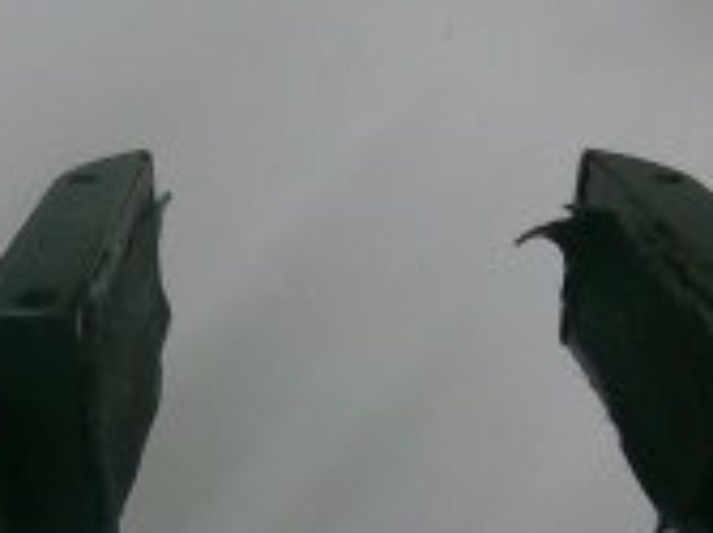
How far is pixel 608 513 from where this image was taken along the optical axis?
184 millimetres

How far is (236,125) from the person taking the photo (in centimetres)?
19.6

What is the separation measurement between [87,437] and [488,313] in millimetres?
127

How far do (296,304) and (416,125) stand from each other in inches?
1.97

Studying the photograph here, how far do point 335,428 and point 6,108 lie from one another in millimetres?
94

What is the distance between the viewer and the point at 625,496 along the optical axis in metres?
0.186

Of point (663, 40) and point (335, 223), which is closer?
point (335, 223)

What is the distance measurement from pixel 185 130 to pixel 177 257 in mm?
29

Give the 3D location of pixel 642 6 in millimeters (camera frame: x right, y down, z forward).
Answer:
(69, -64, 228)

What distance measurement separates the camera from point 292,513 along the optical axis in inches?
6.79

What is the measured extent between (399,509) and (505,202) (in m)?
0.070

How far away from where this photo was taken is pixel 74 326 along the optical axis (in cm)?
7.5

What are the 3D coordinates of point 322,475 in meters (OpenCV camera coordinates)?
(-0.007, 0.039, 0.176)

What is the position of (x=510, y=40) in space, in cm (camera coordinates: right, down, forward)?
(3.5, -5.3, 21.7)

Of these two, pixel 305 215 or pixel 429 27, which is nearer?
pixel 305 215

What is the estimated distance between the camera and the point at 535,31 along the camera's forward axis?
0.220 meters

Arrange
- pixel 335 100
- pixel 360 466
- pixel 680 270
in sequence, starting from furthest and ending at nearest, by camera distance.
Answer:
pixel 335 100, pixel 360 466, pixel 680 270

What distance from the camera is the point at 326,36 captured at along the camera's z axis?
20.8cm

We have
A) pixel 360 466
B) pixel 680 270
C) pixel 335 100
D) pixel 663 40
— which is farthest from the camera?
pixel 663 40

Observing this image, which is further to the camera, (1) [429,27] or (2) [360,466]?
(1) [429,27]

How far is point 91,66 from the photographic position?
194 millimetres

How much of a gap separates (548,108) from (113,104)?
0.319 ft

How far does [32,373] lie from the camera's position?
0.246 ft
